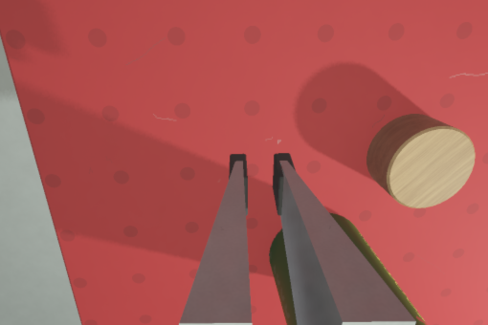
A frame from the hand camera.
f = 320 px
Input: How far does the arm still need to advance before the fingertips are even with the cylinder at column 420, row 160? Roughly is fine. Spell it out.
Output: Twenty-nine millimetres.
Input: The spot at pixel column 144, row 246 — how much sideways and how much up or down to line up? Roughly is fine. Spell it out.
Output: Left: seventy-two millimetres; down: seventy-nine millimetres.
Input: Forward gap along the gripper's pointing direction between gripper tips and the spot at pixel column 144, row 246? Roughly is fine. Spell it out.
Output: Thirty-five millimetres.
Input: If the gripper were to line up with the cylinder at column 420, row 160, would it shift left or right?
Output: Right.
